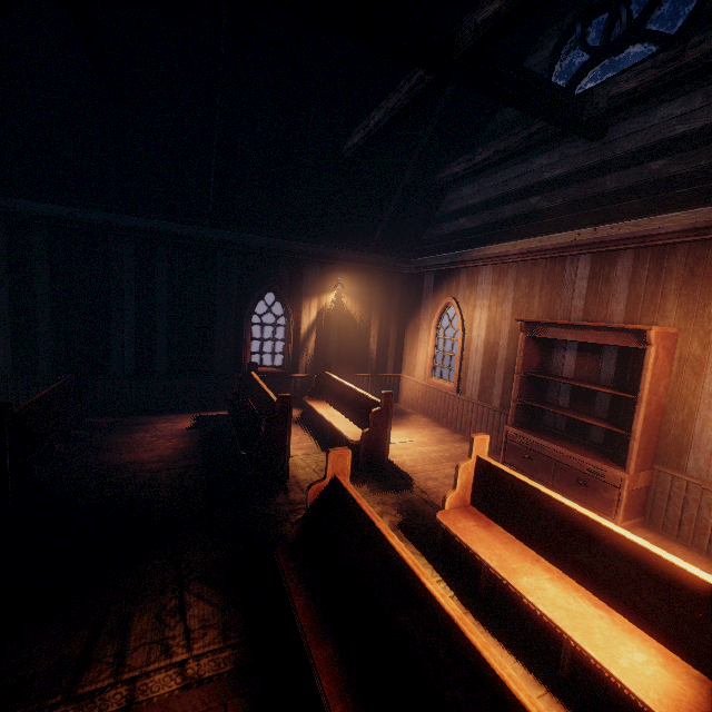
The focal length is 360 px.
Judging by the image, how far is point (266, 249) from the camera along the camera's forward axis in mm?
8359

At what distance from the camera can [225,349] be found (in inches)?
329

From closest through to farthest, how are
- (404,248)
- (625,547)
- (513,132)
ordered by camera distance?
1. (625,547)
2. (513,132)
3. (404,248)

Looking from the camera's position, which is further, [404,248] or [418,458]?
[404,248]

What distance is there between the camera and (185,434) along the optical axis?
22.4 ft

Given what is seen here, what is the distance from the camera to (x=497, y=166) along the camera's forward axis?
7348 millimetres

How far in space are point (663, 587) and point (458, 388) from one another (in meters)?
5.90

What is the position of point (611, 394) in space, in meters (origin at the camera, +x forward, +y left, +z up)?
(5.27, -3.78, -0.57)

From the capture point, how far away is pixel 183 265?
25.4 ft

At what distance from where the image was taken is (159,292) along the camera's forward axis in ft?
25.0

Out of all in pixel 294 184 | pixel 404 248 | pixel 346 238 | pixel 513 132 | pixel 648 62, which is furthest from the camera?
pixel 404 248

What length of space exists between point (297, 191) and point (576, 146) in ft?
17.4

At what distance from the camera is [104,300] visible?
724 centimetres

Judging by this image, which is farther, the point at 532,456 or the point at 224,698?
the point at 532,456

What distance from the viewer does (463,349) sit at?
812 centimetres

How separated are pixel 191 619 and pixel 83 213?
24.2 feet

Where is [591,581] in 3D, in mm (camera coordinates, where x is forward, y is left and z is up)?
(2818, -1863, -1783)

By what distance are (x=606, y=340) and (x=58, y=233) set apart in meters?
9.56

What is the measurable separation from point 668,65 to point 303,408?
337 inches

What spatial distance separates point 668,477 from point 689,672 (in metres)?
3.11

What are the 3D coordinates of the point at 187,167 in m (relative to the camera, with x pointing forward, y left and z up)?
(6.89, 3.26, 3.65)

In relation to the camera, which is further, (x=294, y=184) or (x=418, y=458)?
(x=294, y=184)

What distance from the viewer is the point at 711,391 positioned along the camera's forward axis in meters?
4.26
